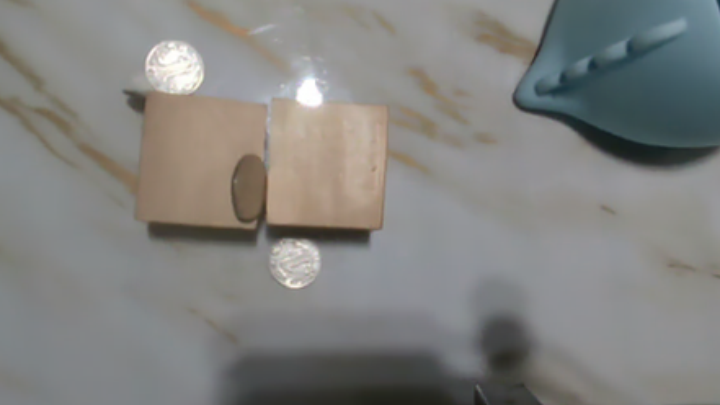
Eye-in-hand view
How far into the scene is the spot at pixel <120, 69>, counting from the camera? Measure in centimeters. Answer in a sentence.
In this image, the depth of the spot at pixel <120, 69> is roughly 33.5 centimetres.
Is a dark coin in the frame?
Yes.
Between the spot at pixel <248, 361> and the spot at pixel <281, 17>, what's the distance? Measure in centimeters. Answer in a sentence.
The vector from the spot at pixel <248, 361> to the spot at pixel <281, 17> has a length of 15.9 centimetres.
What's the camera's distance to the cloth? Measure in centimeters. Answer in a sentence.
I can't tell, because I don't see any cloth.
